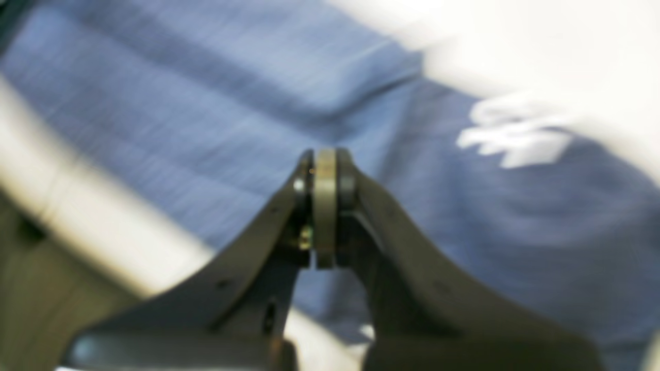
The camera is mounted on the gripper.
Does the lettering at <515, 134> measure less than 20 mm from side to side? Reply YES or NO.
NO.
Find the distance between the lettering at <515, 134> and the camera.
17.3 cm.
